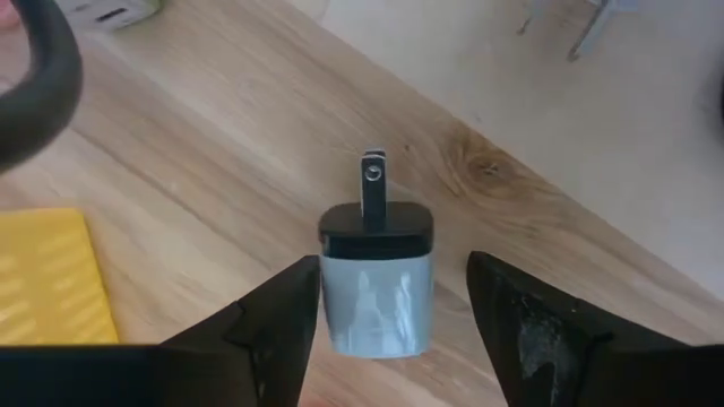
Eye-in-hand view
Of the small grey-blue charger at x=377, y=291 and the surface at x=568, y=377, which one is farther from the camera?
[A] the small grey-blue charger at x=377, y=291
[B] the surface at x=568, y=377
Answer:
A
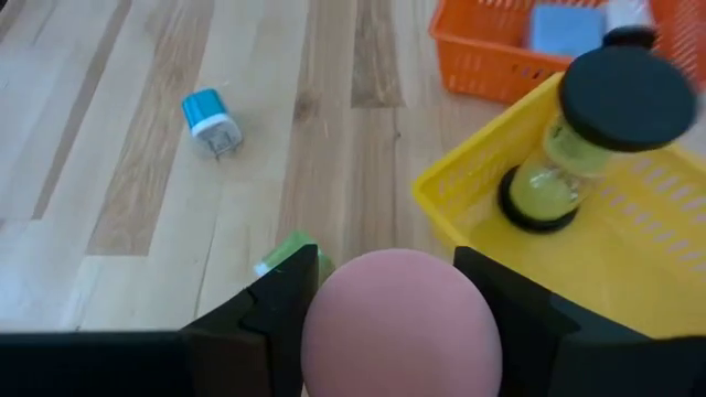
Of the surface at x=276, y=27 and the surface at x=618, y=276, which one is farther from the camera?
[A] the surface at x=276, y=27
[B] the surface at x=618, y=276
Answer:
A
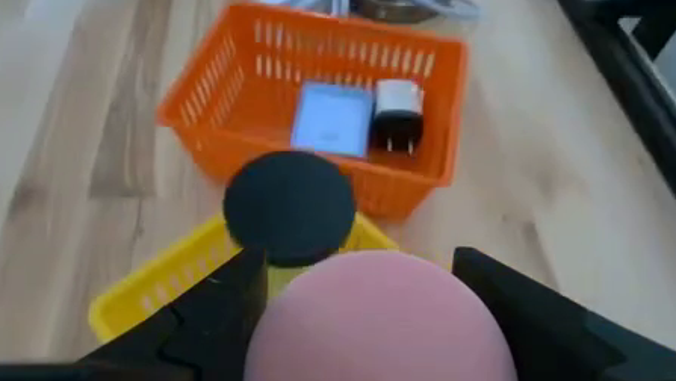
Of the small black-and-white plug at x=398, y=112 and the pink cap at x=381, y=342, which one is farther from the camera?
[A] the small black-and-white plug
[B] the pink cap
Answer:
A
